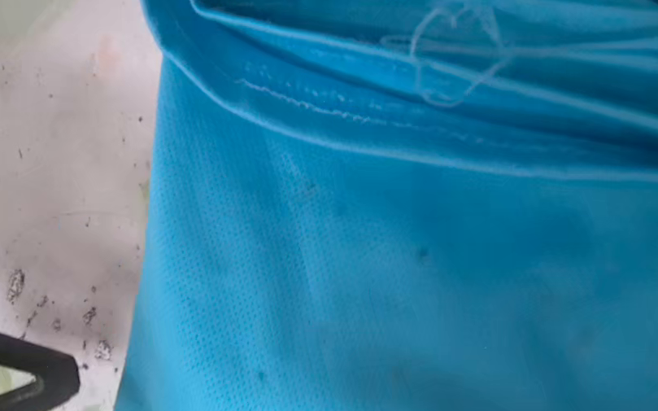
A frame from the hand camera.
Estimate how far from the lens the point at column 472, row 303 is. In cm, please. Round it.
12cm.
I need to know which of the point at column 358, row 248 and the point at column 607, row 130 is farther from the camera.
The point at column 358, row 248.
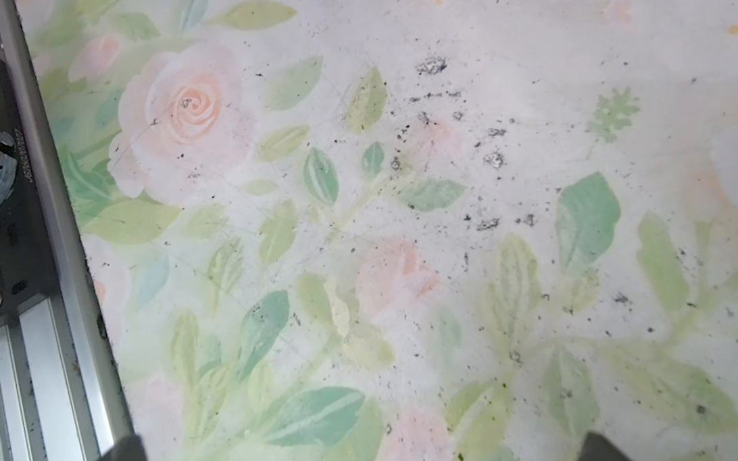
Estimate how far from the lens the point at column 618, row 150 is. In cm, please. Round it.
25cm.
